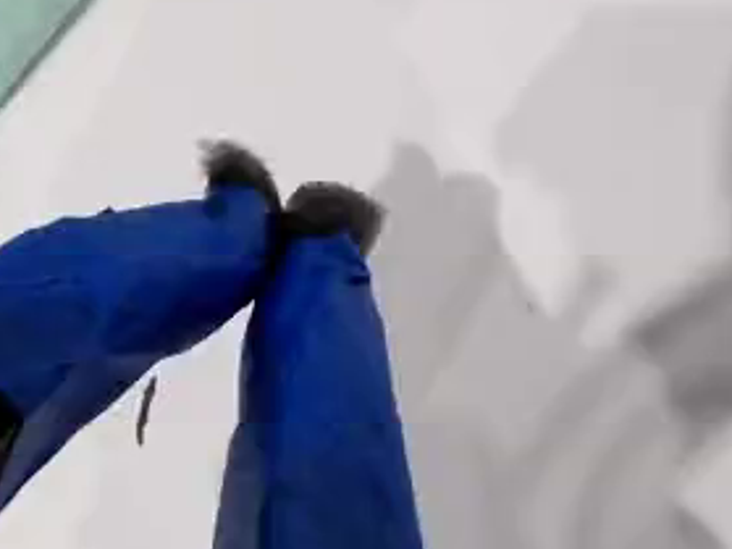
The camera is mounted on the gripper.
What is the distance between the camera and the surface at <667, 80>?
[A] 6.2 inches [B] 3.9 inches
A
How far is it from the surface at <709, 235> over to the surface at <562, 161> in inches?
0.8 inches.
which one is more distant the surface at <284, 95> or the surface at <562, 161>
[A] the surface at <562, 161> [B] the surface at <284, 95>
B
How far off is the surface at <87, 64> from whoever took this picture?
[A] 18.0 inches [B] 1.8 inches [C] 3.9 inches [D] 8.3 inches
D
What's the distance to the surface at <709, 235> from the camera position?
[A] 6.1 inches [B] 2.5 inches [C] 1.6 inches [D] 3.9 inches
A
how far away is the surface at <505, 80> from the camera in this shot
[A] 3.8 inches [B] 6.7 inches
B
